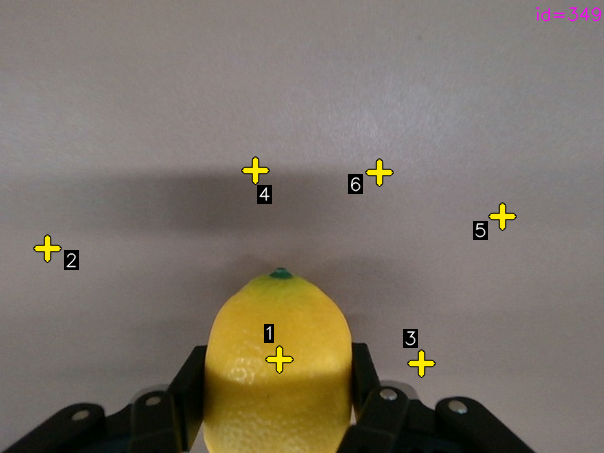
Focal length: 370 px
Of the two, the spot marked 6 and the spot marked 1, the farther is the spot marked 6.
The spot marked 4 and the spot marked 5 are 0.12m apart.
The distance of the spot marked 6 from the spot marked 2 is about 0.16m.
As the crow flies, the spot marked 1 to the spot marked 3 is 0.09m.
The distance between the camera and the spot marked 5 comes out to 0.17m.
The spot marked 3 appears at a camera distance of 0.19m.
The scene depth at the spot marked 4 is 0.17m.
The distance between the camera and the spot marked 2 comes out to 0.18m.
